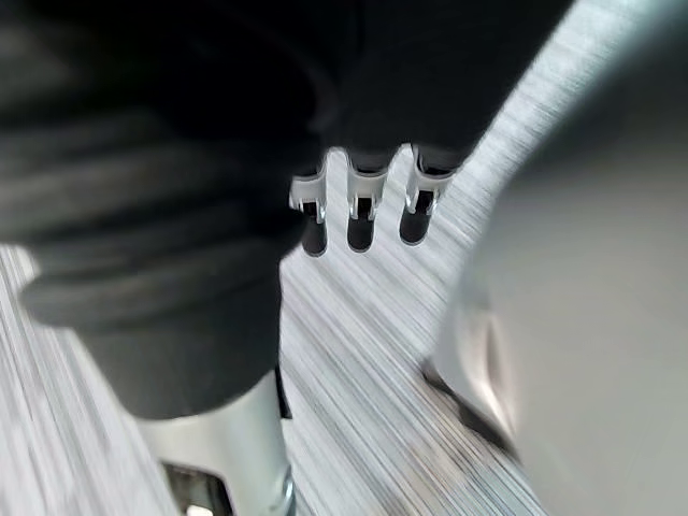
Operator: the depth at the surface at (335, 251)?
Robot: Estimated at 638 millimetres.
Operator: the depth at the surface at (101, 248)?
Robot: Estimated at 44 millimetres.
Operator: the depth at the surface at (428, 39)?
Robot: Estimated at 49 millimetres.
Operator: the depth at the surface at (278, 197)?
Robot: Estimated at 51 millimetres.
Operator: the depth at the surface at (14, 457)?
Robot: Estimated at 649 millimetres.
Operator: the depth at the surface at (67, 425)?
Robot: Estimated at 637 millimetres.
